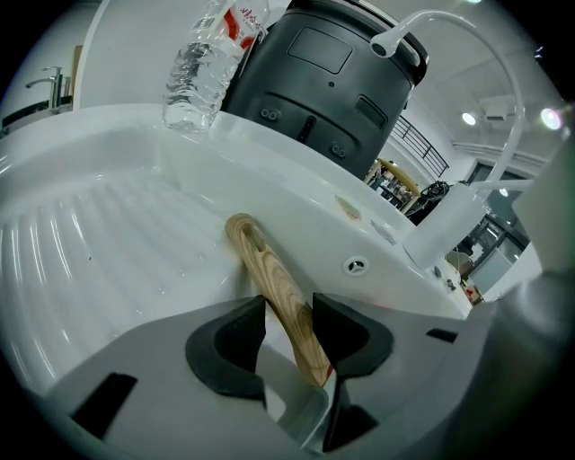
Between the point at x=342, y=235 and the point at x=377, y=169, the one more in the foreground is the point at x=342, y=235.
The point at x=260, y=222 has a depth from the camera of 125 mm.
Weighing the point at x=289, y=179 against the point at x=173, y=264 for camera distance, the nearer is the point at x=173, y=264.
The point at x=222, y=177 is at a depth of 115 mm.
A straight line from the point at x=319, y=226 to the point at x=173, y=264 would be 117 mm long.
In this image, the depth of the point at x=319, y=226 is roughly 119 mm.
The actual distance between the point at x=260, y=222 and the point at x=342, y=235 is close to 77 mm.
